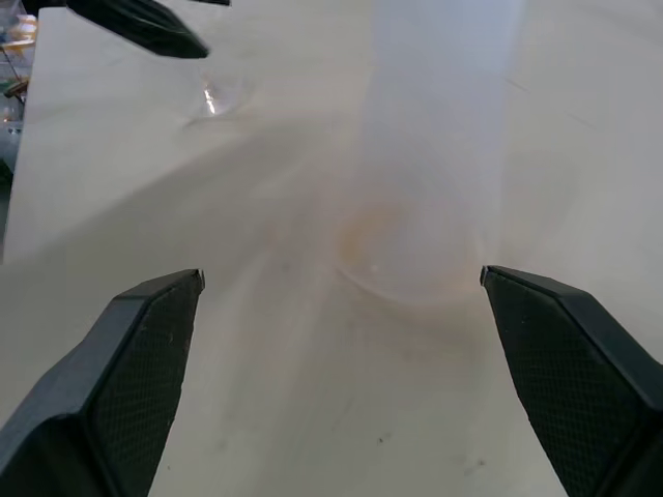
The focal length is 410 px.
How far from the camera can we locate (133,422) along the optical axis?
0.209ft

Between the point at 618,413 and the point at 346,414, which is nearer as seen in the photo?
the point at 618,413

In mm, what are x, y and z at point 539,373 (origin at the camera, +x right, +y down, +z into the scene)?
(40, 24, 77)

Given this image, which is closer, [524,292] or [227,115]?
[524,292]

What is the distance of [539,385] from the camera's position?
76 millimetres

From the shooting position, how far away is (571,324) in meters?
0.07

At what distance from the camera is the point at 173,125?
0.32 m

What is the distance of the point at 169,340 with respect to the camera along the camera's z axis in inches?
3.08

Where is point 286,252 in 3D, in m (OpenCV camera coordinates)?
(-0.021, 0.002, 0.222)

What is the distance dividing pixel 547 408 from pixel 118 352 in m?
0.07

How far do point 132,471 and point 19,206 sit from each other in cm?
27.4

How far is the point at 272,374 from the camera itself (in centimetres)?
17.1

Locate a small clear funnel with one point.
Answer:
(219,98)

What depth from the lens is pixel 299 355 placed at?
177mm

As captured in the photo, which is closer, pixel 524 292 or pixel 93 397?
pixel 93 397

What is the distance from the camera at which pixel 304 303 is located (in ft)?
0.65

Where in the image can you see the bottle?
[435,155]

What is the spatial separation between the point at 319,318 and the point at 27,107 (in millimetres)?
353

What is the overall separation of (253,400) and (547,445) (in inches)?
4.52
